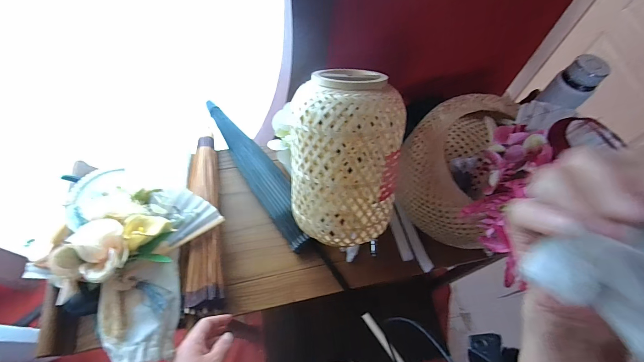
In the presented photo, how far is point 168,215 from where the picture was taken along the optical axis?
599 millimetres

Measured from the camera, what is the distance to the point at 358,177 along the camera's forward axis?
478 millimetres

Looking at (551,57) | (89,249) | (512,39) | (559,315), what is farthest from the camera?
(551,57)

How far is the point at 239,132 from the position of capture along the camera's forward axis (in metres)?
0.765

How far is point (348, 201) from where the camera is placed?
1.642 ft

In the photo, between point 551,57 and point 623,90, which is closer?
point 623,90

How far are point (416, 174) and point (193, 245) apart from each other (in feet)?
1.453

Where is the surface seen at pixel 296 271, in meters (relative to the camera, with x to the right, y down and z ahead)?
(-0.053, 0.190, 0.650)

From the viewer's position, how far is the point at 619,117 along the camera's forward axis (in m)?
1.300

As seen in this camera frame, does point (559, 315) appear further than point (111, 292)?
No

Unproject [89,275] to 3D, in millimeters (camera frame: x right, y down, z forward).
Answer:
(-363, 147, 487)

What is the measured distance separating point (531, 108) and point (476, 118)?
0.294ft

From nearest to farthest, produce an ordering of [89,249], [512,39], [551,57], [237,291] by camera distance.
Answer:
[89,249] < [237,291] < [512,39] < [551,57]

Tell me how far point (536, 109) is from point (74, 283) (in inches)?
32.75

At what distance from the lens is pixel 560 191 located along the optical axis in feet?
0.619

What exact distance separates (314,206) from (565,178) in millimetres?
378

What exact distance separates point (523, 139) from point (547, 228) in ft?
1.272

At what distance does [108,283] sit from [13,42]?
1.618 meters

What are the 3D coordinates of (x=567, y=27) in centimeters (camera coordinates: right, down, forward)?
(121.8, -76.2, 154.9)

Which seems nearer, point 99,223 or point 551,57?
point 99,223

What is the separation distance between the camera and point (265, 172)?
714 millimetres

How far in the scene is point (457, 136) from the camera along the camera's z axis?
573 millimetres

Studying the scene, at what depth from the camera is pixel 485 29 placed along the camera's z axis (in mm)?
1234
